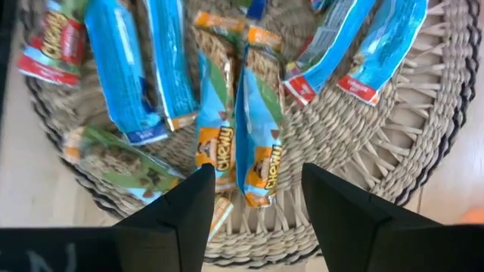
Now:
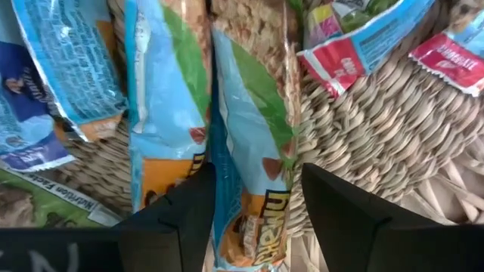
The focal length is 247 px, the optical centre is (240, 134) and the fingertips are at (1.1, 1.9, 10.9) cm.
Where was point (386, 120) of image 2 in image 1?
[330, 119]
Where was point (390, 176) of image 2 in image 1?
[336, 150]
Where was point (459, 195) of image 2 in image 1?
[375, 161]
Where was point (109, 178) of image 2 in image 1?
[177, 154]
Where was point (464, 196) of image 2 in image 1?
[378, 161]
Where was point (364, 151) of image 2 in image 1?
[320, 136]
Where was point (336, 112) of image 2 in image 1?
[304, 115]
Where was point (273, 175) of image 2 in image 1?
[275, 137]
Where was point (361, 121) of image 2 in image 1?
[318, 119]
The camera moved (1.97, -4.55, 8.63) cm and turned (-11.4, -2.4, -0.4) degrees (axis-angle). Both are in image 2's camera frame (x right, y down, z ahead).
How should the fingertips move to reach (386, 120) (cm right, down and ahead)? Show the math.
In image 1: (330, 119)
Lens distortion: small
With the camera's turn undone = (330, 119) rotated by (11.4, 2.4, 0.4) degrees = (345, 68)
Shift in y = 68 - 120 = -52 px
Pixels from centre = 68 - 134 = -66 px
Depth = (focal length * move down - pixels from centre * move ahead) / shift = (247 * (-4.55) - (-66) * 8.63) / (-52) = (-1123.85 - (-569.58)) / (-52) = -554.27 / (-52) = 10.7 cm
Right of the camera = (x - centre x) * depth / focal length = (386 - 240) * 10.7 / 247 = 6.3 cm
Down from the camera = (y - centre y) * depth / focal length = (120 - 134) * 10.7 / 247 = -0.6 cm
Offset = (right, down, depth) - fingertips = (6.3, -0.6, 10.7) - (1.1, 1.9, 10.9) = (5.2, -2.5, -0.2) cm
Is that point where the fingertips would close? no
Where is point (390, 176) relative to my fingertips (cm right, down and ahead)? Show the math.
In image 1: (336, 150)
Lens distortion: small
With the camera's turn undone = (336, 150) rotated by (11.4, 2.4, 0.4) degrees = (349, 101)
Shift in y = 101 - 176 = -75 px
Pixels from centre = 101 - 134 = -33 px
Depth = (focal length * move down - pixels from centre * move ahead) / shift = (247 * (-4.55) - (-33) * 8.63) / (-75) = (-1123.85 - (-284.79)) / (-75) = -839.06 / (-75) = 11.2 cm
Right of the camera = (x - centre x) * depth / focal length = (390 - 240) * 11.2 / 247 = 6.8 cm
Down from the camera = (y - centre y) * depth / focal length = (176 - 134) * 11.2 / 247 = 1.9 cm
Offset = (right, down, depth) - fingertips = (6.8, 1.9, 11.2) - (1.1, 1.9, 10.9) = (5.7, 0.0, 0.3) cm
Is that point where the fingertips would close? no
